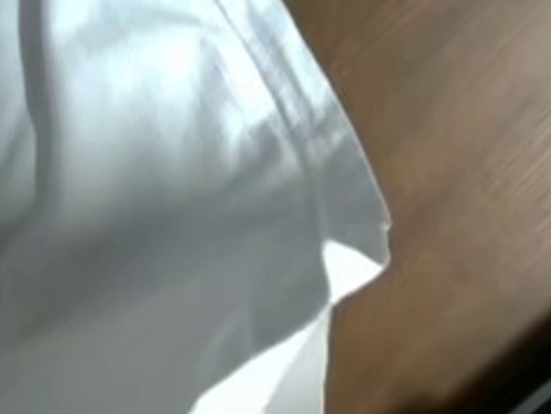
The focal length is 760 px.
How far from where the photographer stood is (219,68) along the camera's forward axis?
0.277m

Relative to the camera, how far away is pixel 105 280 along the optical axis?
29.0cm

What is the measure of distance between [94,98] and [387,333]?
14.5 centimetres

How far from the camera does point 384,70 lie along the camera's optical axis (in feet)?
0.924

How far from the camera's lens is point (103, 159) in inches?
11.06

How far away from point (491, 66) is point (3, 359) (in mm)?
218

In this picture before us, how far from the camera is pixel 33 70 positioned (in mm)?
273

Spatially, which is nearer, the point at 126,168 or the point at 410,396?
the point at 126,168

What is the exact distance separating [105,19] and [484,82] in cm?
13.8

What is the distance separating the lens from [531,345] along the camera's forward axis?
308 mm

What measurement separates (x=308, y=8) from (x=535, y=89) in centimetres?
8.8

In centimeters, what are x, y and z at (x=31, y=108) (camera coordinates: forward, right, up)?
(27.5, -9.1, 3.7)

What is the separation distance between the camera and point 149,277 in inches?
11.43

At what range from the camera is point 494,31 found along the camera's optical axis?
0.282m

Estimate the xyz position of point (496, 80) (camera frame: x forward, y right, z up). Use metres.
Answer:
(0.286, 0.078, 0.045)

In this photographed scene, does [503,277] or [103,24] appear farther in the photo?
[503,277]

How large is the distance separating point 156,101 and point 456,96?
10.9 cm

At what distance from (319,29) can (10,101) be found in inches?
4.57

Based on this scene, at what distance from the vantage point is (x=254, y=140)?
283 millimetres

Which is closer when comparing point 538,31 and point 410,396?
point 538,31

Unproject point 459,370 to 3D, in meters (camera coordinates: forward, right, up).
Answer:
(0.309, 0.073, -0.066)
